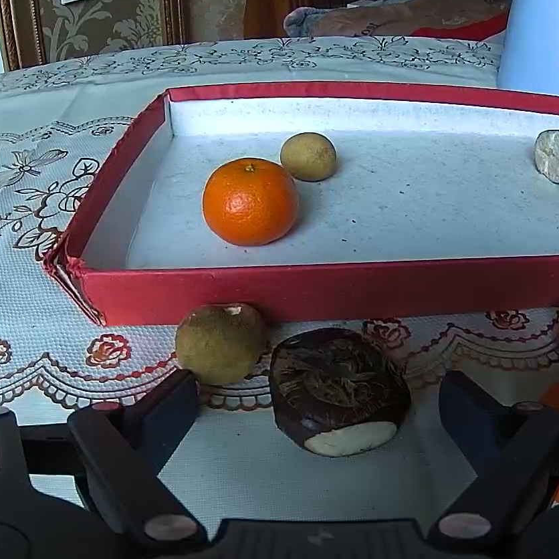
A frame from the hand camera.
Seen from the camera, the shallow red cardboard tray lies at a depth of 18.3 centimeters.
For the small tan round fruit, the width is 3.1 centimeters.
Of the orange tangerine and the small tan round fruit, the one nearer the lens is the orange tangerine.
